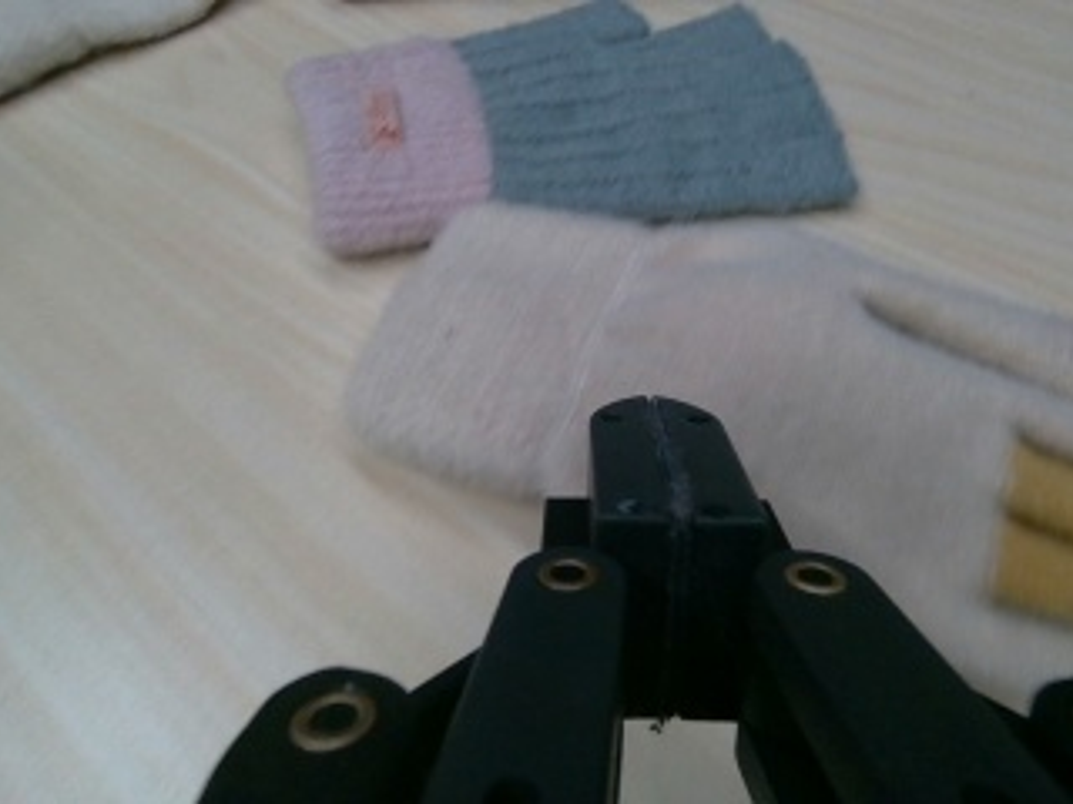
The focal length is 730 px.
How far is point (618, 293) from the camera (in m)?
0.174
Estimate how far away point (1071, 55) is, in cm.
22.8
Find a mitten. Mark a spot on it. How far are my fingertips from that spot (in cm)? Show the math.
Where the fingertips would meet: at (633, 444), depth ≈ 11.2 cm
Mitten: at (568, 112), depth ≈ 21.1 cm
Ahead = object depth - fingertip depth = 21.1 - 11.2 = 9.9 cm
Right of the fingertips ≈ -1.1 cm
Down from the fingertips ≈ -9.1 cm
Straight-line distance = √(ahead² + right² + down²) = √(9.9² + (-1.1)² + (-9.1)²) = 13.5 cm
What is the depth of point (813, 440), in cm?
15.0
